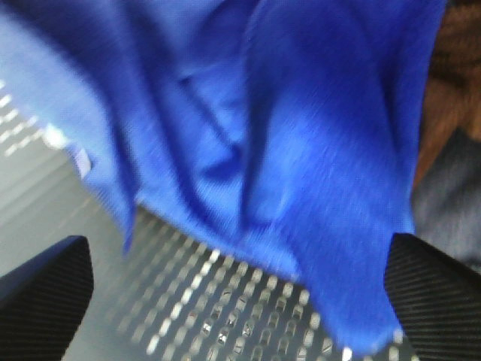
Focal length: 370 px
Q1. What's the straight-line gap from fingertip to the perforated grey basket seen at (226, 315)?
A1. 0.114 m

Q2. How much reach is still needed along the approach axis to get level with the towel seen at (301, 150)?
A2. 0.050 m

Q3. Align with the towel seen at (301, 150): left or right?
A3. right

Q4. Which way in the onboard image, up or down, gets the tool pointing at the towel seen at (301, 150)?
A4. up

